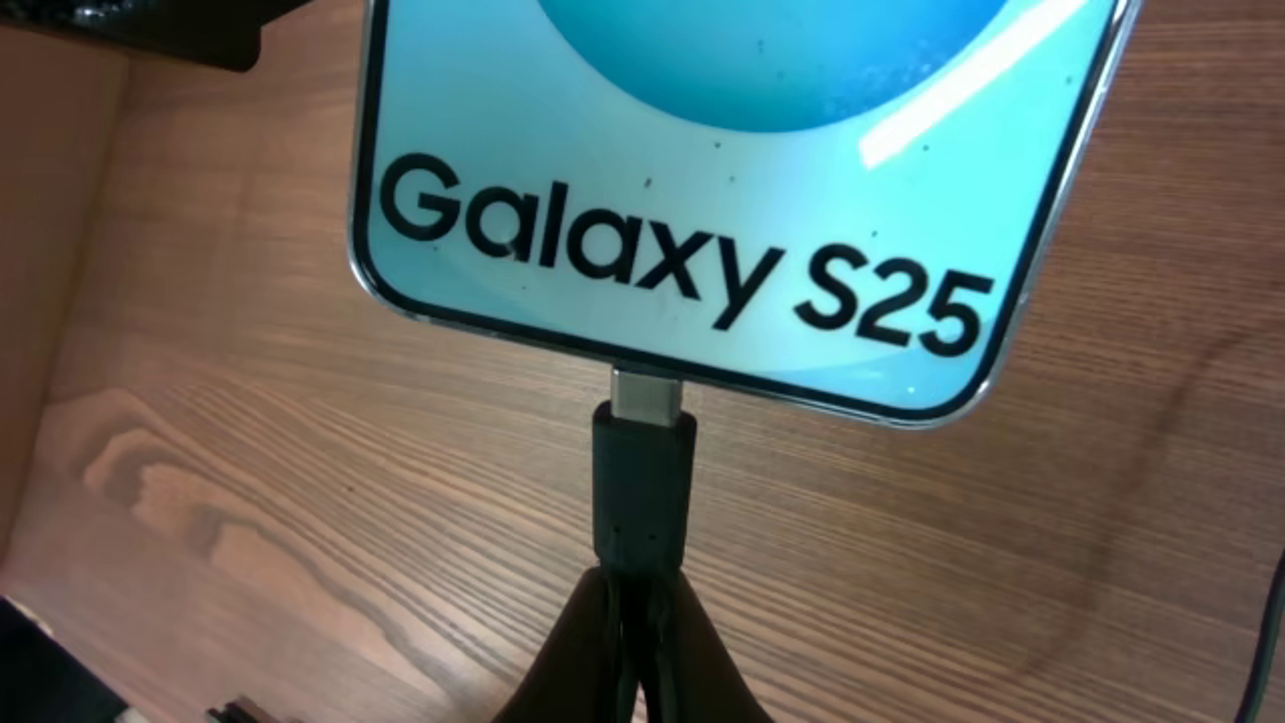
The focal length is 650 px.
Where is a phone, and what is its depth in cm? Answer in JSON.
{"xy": [715, 191], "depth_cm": 7.1}
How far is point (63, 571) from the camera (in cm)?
60.6
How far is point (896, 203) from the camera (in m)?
0.07
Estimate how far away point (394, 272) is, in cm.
8.0
